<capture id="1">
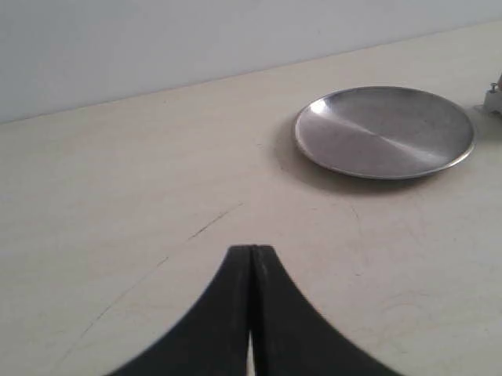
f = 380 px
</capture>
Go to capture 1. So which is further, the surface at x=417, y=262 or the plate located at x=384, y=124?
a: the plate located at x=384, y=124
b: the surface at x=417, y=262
a

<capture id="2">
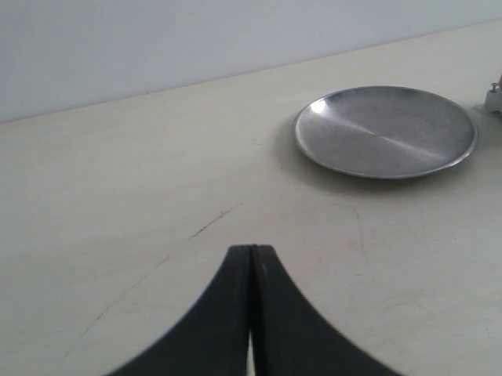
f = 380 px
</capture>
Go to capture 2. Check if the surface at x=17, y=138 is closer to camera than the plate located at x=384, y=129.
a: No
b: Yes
a

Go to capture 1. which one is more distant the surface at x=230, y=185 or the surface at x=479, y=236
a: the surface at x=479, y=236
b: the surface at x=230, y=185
b

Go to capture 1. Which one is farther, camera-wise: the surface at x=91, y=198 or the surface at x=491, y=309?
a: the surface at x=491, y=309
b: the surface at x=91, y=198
b

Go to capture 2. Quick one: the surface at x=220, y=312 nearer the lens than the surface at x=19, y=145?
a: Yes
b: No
a

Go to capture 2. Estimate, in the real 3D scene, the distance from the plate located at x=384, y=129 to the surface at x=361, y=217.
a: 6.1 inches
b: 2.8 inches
a

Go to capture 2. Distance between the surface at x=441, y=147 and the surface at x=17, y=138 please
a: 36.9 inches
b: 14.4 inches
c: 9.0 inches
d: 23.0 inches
d

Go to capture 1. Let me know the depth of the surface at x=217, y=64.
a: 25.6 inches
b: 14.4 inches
a

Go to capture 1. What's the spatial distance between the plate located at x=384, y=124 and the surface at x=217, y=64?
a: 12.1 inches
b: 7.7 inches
a

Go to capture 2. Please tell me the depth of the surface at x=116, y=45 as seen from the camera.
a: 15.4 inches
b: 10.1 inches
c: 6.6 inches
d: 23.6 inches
d

